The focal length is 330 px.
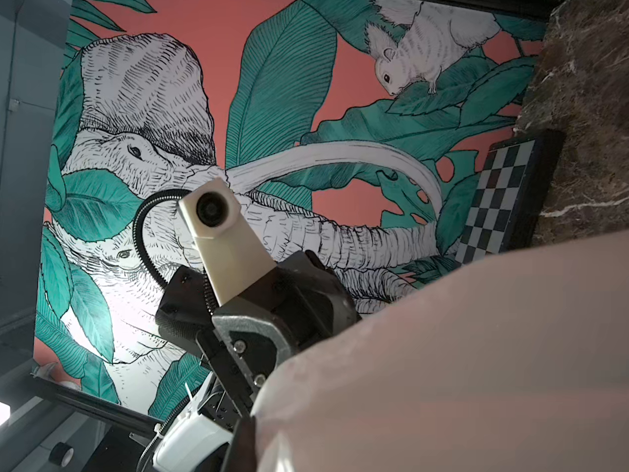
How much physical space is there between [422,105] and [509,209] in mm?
258

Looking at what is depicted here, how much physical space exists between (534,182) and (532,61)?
0.298 metres

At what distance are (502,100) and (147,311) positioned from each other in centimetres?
84.6

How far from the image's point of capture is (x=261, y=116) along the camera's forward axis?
2.253 ft

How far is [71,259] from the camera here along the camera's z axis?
0.715 metres

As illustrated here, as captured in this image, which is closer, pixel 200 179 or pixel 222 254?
pixel 222 254

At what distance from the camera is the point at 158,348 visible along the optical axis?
2.461 ft

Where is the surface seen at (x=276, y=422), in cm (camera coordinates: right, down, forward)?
(-1.0, 4.3, 8.2)

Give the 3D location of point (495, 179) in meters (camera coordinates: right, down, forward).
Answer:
(0.291, -0.088, 0.613)

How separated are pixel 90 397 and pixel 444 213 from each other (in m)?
0.928

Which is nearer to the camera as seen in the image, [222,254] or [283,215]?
[222,254]

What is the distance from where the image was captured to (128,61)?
664 millimetres

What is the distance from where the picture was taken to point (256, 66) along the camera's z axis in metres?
0.676

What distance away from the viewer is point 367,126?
0.697 meters

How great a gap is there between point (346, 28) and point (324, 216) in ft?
1.152

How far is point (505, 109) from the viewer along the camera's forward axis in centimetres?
70.1

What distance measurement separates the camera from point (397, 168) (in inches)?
27.90

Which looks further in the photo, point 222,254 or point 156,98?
point 156,98

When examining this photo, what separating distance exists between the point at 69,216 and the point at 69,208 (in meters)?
0.017

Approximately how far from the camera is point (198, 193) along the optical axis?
207 millimetres

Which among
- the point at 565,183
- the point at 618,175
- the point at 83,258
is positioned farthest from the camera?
the point at 83,258

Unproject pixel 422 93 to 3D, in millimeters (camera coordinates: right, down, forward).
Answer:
(202, -259, 694)

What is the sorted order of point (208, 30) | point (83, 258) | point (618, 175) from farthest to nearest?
point (83, 258)
point (208, 30)
point (618, 175)
